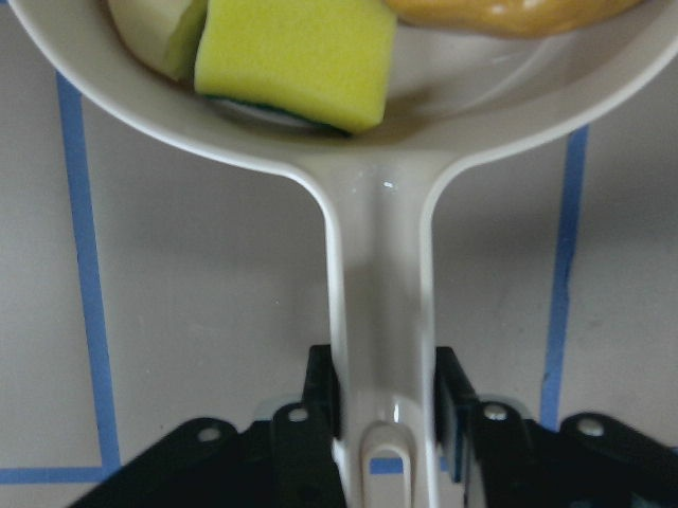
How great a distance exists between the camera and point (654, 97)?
23.7cm

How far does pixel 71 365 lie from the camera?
0.822ft

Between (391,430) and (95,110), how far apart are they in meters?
0.192

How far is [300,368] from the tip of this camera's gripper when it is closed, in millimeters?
106

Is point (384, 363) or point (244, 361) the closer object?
point (384, 363)

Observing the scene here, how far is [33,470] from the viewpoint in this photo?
0.260 meters

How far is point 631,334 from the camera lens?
262mm

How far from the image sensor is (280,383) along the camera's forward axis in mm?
258

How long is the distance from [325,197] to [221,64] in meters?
0.059

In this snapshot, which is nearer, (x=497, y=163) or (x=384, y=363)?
(x=384, y=363)

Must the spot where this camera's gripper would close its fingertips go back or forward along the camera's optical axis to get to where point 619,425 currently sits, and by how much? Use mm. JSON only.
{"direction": "back", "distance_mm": 54}

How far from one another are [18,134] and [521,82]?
220mm

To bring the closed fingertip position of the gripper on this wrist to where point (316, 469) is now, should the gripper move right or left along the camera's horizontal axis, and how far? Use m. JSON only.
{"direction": "left", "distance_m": 0.017}

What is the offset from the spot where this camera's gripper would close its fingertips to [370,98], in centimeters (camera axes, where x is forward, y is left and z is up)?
(0.9, 0.4, 9.1)

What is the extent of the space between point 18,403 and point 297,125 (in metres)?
0.207

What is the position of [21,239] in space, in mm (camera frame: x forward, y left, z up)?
(237, 156, 6)

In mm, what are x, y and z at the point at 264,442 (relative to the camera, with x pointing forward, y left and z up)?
(105, 18, -40)

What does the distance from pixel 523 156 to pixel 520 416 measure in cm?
16.2

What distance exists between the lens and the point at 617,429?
10.4cm

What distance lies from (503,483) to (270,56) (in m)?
0.140

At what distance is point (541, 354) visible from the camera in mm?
261

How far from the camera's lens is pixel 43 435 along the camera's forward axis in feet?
0.843

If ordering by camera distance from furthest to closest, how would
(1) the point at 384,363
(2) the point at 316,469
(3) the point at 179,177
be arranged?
(3) the point at 179,177
(1) the point at 384,363
(2) the point at 316,469

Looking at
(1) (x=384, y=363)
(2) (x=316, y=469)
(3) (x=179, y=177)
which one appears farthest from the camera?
(3) (x=179, y=177)

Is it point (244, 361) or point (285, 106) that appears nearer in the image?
point (285, 106)

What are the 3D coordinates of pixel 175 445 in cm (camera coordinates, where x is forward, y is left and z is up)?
(10.0, 3.5, -3.9)

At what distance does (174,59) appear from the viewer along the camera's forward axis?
6.84 inches
